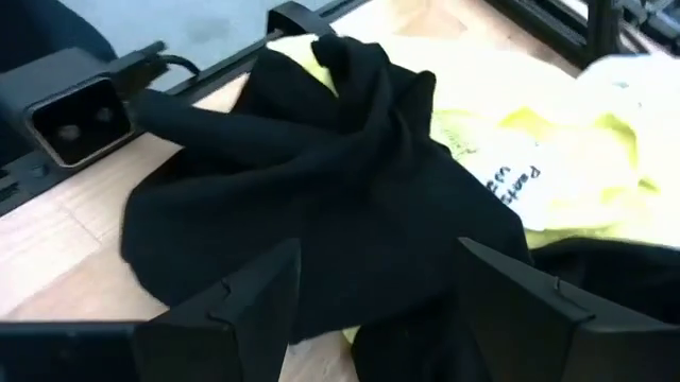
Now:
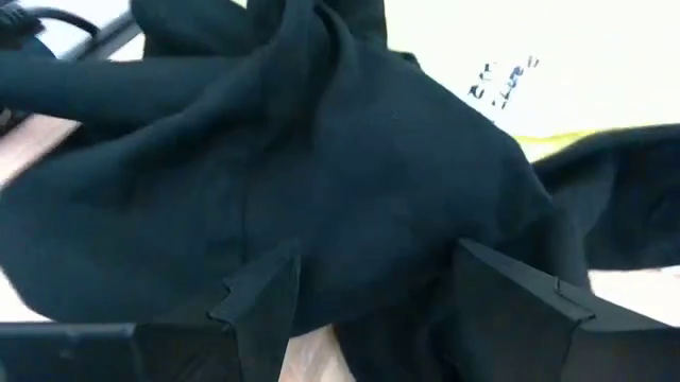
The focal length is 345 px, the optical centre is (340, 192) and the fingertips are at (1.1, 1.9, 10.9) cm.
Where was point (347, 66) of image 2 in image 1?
[405, 151]
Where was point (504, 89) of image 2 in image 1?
[511, 188]
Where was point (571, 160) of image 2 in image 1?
[554, 253]
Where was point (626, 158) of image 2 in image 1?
[592, 262]
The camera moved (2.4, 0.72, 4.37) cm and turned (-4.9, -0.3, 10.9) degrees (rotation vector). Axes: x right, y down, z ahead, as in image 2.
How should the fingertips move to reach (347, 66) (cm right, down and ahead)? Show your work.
Same point in image 1: (405, 151)
Lens distortion: small
With the camera's turn undone = (405, 151) rotated by (4.9, 0.3, -10.9) degrees = (396, 109)
Shift in x = 396 - 347 = 49 px
Pixels from centre = 396 - 340 = 56 px
Depth = (focal length · move right - pixels from centre · move ahead) / shift = (345 · 2.4 - 56 · 4.37) / 49 = (828 - 244.72) / 49 = 583.28 / 49 = 11.9 cm
Right of the camera = (x - centre x) · depth / focal length = (347 - 340) · 11.9 / 345 = 0.2 cm
Down from the camera = (y - centre y) · depth / focal length = (66 - 192) · 11.9 / 345 = -4.3 cm
From the fingertips = (right, down, depth) - fingertips = (0.2, -4.3, 11.9) - (1.1, 1.9, 10.9) = (-0.9, -6.2, 1.0) cm
Between the fingers? no
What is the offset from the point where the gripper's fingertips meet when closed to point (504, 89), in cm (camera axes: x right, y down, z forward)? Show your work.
Same point in image 1: (511, 188)
Lens distortion: small
With the camera's turn undone = (511, 188) rotated by (4.9, 0.3, -10.9) degrees = (508, 126)
Shift in y = 126 - 89 = 37 px
Pixels from centre = 126 - 192 = -66 px
Depth = (focal length · move down - pixels from centre · move ahead) / shift = (345 · 0.72 - (-66) · 4.37) / 37 = (248.4 - (-288.42)) / 37 = 536.82 / 37 = 14.5 cm
Right of the camera = (x - centre x) · depth / focal length = (504 - 340) · 14.5 / 345 = 6.9 cm
Down from the camera = (y - centre y) · depth / focal length = (89 - 192) · 14.5 / 345 = -4.3 cm
From the fingertips = (right, down, depth) - fingertips = (6.9, -4.3, 14.5) - (1.1, 1.9, 10.9) = (5.8, -6.2, 3.6) cm
Between the fingers? no
